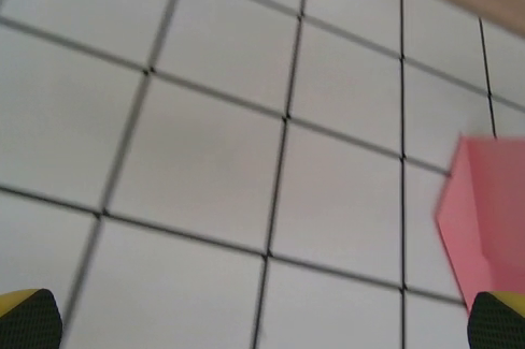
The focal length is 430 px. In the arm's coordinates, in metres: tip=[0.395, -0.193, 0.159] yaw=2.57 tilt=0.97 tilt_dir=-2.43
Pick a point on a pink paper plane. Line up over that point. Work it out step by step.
Pink paper plane: at (502, 238)
Going straight down, the gripper lands at: (151, 337)
Error right in the picture ≈ 0.246 m
Error up in the picture ≈ 0.071 m
Picture right, in the arm's axes = (cos(yaw), sin(yaw)) = (cos(2.57), sin(2.57)) = (-0.841, 0.541)
Picture up, in the arm's axes = (-sin(yaw), cos(yaw)) = (-0.541, -0.841)
Move = error right * picture right + error up * picture up = 0.246 * (-0.841, 0.541) + 0.071 * (-0.541, -0.841) = (-0.245, 0.073) m
Goal = tip + move = (0.395, -0.193) + (-0.245, 0.073) = (0.150, -0.120) m
Length of the move = sqrt((-0.245)^2 + 0.073^2) = 0.256 m
Already lined up (within 0.02 m)? 0.256 >= 0.02, so no
